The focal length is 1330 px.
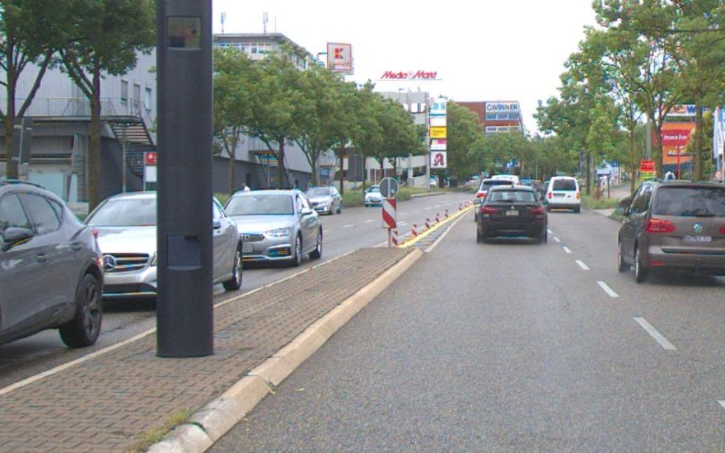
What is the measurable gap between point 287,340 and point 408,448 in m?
4.43

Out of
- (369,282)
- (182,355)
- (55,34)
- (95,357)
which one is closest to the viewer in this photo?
(182,355)

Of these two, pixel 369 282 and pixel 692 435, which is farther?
pixel 369 282

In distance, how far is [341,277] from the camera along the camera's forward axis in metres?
20.5

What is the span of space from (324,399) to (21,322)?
3.01m

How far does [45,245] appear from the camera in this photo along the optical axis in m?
12.1

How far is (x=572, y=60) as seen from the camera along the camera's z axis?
4867 centimetres

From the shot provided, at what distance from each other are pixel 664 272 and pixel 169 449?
13995mm

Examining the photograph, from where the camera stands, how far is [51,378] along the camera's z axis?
1014cm

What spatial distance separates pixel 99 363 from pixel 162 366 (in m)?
0.67

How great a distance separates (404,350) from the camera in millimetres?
12387

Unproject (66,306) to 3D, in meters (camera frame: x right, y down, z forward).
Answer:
(-2.56, 0.66, 12.11)

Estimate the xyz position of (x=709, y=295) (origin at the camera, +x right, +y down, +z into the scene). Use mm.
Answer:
(4998, 963, 18834)

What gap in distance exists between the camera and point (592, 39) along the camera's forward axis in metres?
47.8

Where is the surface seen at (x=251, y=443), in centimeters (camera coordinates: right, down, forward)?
(-64, 122, 804)

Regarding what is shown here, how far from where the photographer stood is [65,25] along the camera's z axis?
4162cm

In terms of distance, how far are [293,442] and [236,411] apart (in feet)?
2.28

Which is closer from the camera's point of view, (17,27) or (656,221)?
(656,221)

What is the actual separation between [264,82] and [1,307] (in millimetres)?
63112

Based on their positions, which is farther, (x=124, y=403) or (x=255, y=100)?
(x=255, y=100)

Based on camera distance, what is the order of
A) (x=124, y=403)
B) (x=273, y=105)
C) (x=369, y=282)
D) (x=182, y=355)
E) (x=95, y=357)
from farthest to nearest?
(x=273, y=105)
(x=369, y=282)
(x=95, y=357)
(x=182, y=355)
(x=124, y=403)

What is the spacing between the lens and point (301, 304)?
15.8m

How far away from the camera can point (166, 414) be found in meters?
8.30
